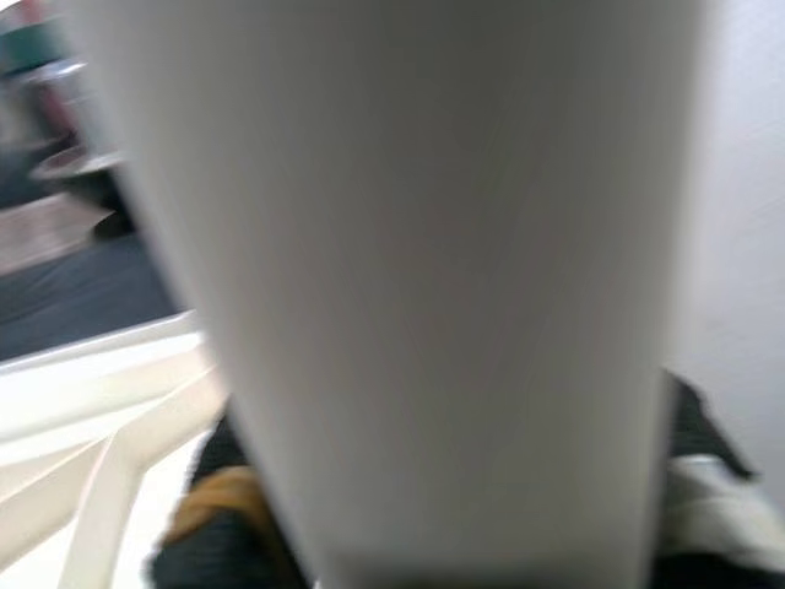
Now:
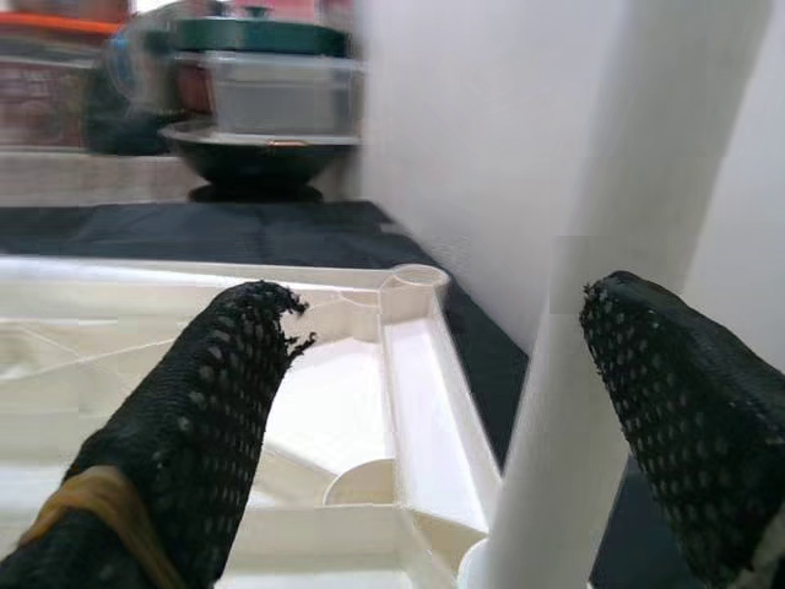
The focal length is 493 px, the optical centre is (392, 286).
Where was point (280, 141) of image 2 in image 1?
hidden
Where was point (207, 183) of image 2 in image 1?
[107, 214]
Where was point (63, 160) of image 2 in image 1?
out of view
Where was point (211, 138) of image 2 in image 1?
[88, 165]
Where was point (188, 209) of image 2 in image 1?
[87, 254]
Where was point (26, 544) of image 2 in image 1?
on the gripper
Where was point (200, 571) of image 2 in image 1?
on the gripper
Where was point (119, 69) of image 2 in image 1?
out of view
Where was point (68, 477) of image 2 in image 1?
on the gripper
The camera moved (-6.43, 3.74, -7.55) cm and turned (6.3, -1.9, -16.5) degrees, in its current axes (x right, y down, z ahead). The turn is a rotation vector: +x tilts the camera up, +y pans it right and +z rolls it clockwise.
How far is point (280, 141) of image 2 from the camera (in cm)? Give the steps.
Same point in image 1: hidden, so can't triangulate
Estimated depth ≈ 88.2 cm
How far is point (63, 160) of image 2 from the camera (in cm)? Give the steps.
Same point in image 1: out of view, so can't triangulate
Estimated depth ≈ 106.3 cm
